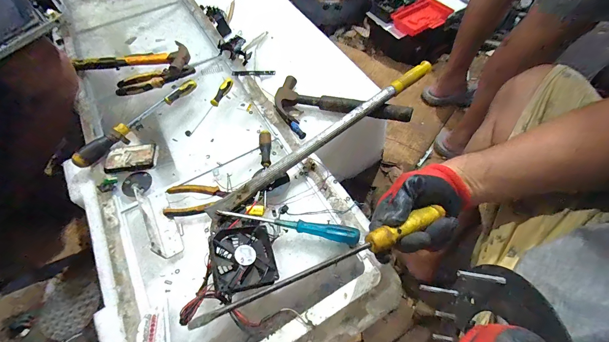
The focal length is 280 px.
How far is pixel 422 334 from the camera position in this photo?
2.096ft

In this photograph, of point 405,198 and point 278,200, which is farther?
point 278,200

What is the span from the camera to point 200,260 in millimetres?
476

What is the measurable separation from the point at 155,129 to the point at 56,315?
1.724 ft

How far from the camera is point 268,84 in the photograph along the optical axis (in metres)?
0.695

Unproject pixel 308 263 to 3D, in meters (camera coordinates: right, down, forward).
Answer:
(0.007, 0.154, 0.469)

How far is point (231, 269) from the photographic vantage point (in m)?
0.429

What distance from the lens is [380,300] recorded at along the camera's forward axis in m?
0.437

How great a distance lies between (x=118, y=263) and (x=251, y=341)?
264 mm

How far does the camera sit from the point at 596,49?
0.821 m

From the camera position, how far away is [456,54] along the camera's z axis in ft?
3.440

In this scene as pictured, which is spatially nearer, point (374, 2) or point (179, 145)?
point (179, 145)

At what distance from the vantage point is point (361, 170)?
34.36 inches

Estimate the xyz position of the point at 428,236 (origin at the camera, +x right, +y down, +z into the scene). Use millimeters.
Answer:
(137, 73, 312)

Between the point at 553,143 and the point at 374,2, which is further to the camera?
the point at 374,2

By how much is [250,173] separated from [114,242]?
0.872 feet

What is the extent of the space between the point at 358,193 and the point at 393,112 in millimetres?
324

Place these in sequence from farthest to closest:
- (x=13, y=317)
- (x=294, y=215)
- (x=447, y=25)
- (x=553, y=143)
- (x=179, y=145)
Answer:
(x=447, y=25), (x=13, y=317), (x=179, y=145), (x=294, y=215), (x=553, y=143)

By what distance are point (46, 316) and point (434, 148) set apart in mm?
1152

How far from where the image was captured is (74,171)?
0.588 metres

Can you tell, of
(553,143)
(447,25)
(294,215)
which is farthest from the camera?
(447,25)

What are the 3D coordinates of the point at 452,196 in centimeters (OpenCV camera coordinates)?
(19.0, 3.2, 36.0)

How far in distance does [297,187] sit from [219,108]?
0.280 meters
